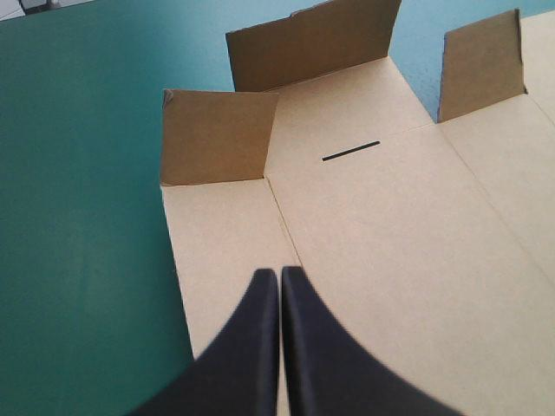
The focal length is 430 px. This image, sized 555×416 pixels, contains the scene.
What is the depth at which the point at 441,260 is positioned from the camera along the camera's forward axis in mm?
352

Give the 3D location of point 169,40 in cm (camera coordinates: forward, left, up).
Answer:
(54.5, 13.2, 18.5)

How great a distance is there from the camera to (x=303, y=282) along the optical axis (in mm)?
105

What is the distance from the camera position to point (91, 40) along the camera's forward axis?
553 millimetres

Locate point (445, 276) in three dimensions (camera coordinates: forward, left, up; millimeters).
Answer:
(345, -137, -72)

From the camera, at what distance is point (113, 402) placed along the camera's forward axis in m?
0.313

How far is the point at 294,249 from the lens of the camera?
1.209 ft

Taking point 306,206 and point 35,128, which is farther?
point 35,128

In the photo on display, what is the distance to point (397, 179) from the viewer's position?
1.312ft

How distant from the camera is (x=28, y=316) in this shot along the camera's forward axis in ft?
1.165

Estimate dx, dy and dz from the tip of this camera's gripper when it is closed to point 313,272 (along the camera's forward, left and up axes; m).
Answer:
(0.236, -0.031, -0.040)

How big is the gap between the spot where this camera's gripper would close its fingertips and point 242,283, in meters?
0.237

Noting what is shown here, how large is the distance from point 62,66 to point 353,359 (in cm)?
55.9

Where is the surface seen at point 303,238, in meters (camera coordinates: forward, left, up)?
(0.374, -0.025, -0.046)

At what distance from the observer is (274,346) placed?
0.086 m

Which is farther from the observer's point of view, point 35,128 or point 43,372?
point 35,128

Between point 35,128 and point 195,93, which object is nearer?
point 195,93

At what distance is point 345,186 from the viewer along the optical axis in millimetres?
400

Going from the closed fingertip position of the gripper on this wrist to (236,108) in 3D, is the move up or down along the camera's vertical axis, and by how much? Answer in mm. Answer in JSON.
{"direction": "up", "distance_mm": 96}

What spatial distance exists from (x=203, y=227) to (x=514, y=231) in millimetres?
265

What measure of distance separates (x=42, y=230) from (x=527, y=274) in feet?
1.373

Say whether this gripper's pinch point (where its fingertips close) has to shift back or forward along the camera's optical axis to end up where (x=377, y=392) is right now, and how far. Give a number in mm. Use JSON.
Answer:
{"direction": "back", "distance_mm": 58}

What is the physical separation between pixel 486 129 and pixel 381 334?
233 millimetres

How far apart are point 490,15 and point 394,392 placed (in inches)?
22.50

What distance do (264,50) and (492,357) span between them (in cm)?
31.8
